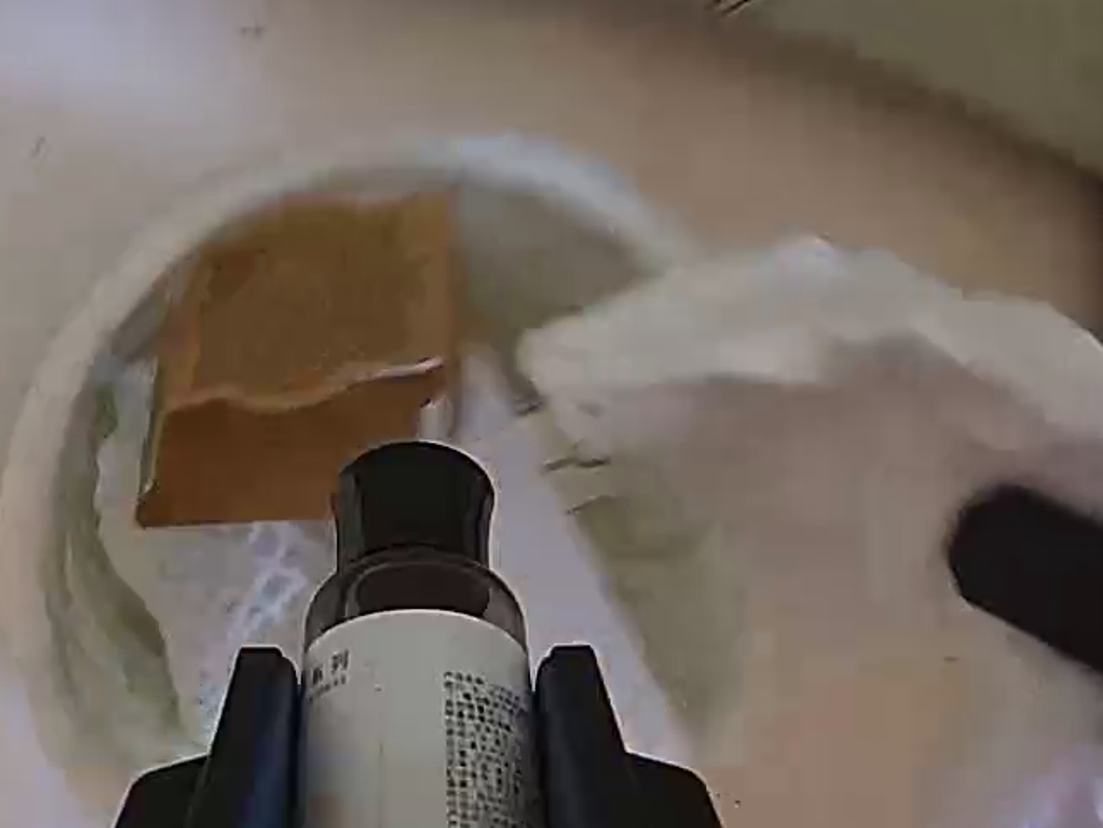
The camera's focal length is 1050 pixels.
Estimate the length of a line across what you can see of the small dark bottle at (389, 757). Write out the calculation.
Real size ≈ 2.4 cm
Opposite edges: (300, 757), (532, 757)
Size in the image = 532 − 300 = 232 px
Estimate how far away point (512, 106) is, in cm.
40.7
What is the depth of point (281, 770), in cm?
10.2
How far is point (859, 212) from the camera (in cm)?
46.3
